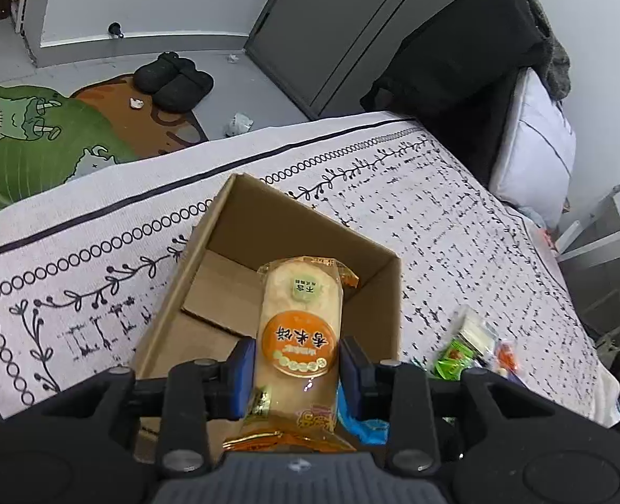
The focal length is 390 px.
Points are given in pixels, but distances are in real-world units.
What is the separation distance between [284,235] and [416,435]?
26.6 cm

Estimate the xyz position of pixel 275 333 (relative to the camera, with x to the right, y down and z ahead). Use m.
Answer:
(-0.013, 0.031, 0.144)

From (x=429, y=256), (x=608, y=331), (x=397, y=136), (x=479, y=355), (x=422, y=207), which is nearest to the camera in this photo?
(x=479, y=355)

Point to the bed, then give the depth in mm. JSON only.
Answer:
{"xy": [406, 195], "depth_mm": 561}

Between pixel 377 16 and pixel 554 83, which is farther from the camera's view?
pixel 377 16

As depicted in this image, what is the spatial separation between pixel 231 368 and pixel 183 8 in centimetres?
145.7

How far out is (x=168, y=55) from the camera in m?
1.12

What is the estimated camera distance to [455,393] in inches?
3.65

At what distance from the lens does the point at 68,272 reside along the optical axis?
0.27m

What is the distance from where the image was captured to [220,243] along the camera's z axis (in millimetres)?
342

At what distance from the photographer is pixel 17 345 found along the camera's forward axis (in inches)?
8.56

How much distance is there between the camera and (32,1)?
0.82m

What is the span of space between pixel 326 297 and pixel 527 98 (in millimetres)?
736

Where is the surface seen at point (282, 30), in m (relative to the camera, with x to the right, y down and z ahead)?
(-0.106, -0.904, 1.422)

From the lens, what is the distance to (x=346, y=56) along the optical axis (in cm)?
130.1

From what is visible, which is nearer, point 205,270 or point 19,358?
point 19,358

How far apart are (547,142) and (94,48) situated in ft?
4.36

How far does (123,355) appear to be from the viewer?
265 mm
